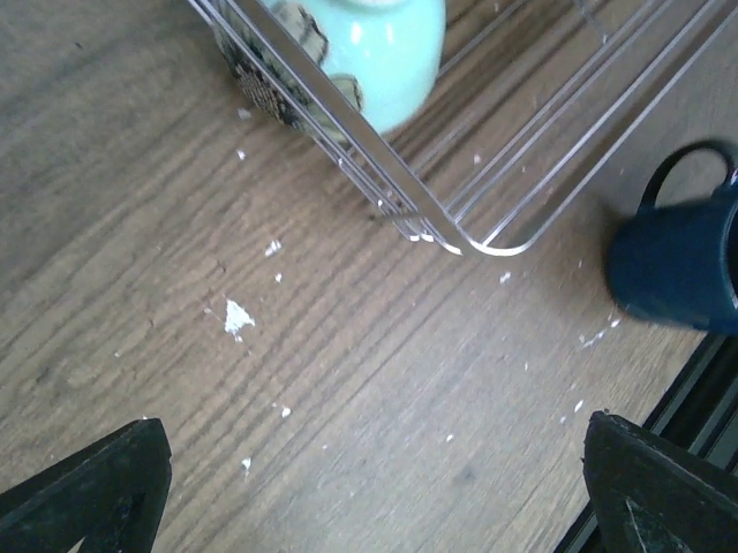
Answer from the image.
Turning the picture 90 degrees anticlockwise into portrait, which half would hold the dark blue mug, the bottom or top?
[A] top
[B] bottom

A

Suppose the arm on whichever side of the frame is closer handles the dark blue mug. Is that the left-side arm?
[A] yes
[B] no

B

